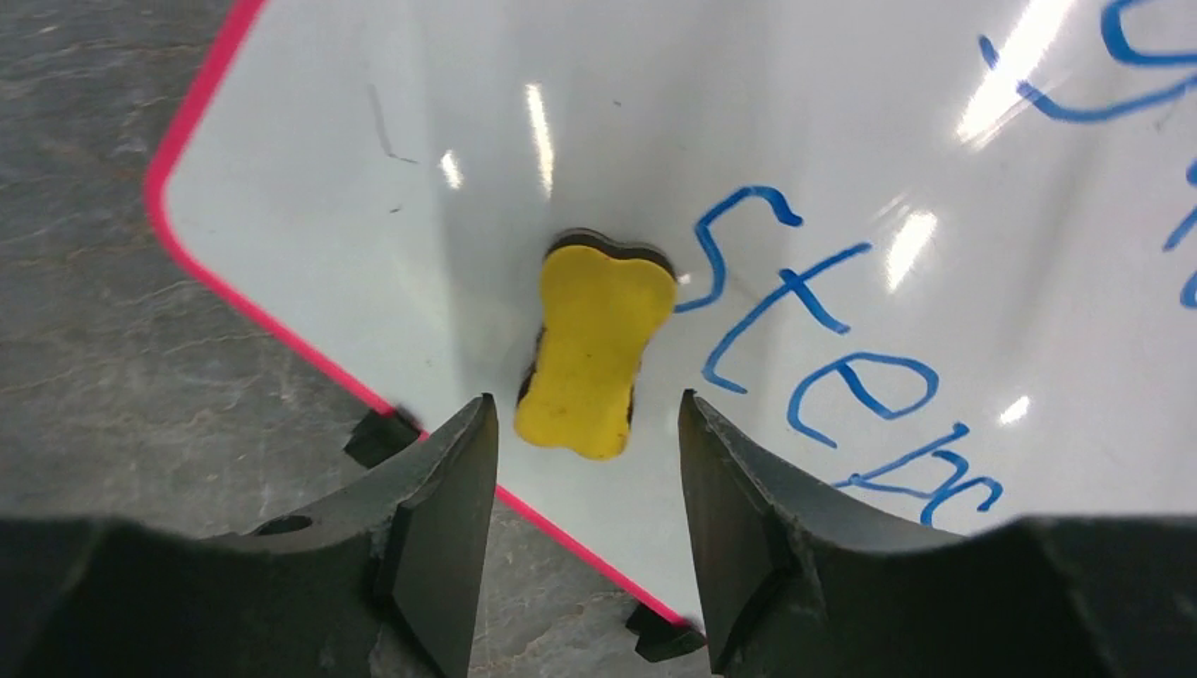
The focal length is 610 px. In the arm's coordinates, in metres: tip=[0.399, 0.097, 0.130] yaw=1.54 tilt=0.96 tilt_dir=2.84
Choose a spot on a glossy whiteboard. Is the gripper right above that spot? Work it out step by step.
Glossy whiteboard: pixel (899, 170)
Going straight down, the gripper lands at: (543, 398)
Error right in the image: about 0.080 m
Error up in the image: about 0.062 m
Image right, in the arm's axes = (cos(yaw), sin(yaw)) = (cos(1.54), sin(1.54)) = (0.031, 1.000)
Image up, in the arm's axes = (-sin(yaw), cos(yaw)) = (-1.000, 0.031)
Move = error right * image right + error up * image up = 0.080 * (0.031, 1.000) + 0.062 * (-1.000, 0.031) = (-0.060, 0.082) m
Goal = tip + move = (0.399, 0.097) + (-0.060, 0.082) = (0.339, 0.179) m
Distance to move = sqrt((-0.060)^2 + 0.082^2) = 0.102 m
Lined up (within 0.02 m)? 0.102 >= 0.02, so no
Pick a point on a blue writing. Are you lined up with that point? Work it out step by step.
Blue writing: pixel (841, 366)
Going straight down, the gripper lands at: (543, 398)
Error right in the image: about 0.090 m
Error up in the image: about 0.010 m
Image right, in the arm's axes = (cos(yaw), sin(yaw)) = (cos(1.54), sin(1.54)) = (0.031, 1.000)
Image up, in the arm's axes = (-sin(yaw), cos(yaw)) = (-1.000, 0.031)
Move = error right * image right + error up * image up = 0.090 * (0.031, 1.000) + 0.010 * (-1.000, 0.031) = (-0.007, 0.090) m
Goal = tip + move = (0.399, 0.097) + (-0.007, 0.090) = (0.392, 0.187) m
Distance to move = sqrt((-0.007)^2 + 0.090^2) = 0.090 m
Lined up (within 0.02 m)? 0.090 >= 0.02, so no
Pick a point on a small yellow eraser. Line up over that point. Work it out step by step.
Small yellow eraser: pixel (609, 286)
Going straight down, the gripper lands at: (543, 398)
Error right in the image: about 0.012 m
Error up in the image: about 0.032 m
Image right, in the arm's axes = (cos(yaw), sin(yaw)) = (cos(1.54), sin(1.54)) = (0.031, 1.000)
Image up, in the arm's axes = (-sin(yaw), cos(yaw)) = (-1.000, 0.031)
Move = error right * image right + error up * image up = 0.012 * (0.031, 1.000) + 0.032 * (-1.000, 0.031) = (-0.032, 0.013) m
Goal = tip + move = (0.399, 0.097) + (-0.032, 0.013) = (0.367, 0.110) m
Distance to move = sqrt((-0.032)^2 + 0.013^2) = 0.035 m
Lined up before the move (within 0.02 m)? 0.035 >= 0.02, so no
